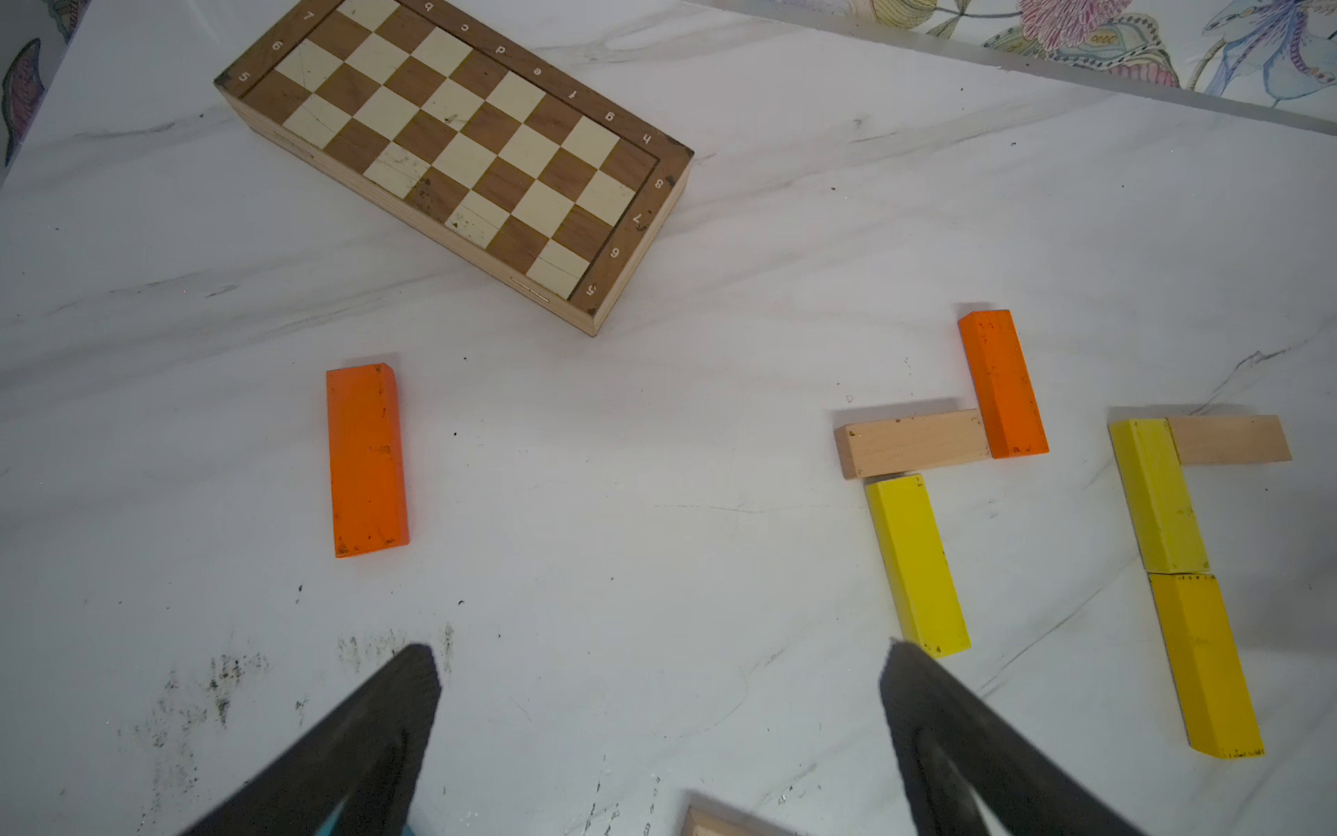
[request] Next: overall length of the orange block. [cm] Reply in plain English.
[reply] It measures roughly 8.8 centimetres.
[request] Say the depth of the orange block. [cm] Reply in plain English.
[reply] I'd say 23.3 centimetres.
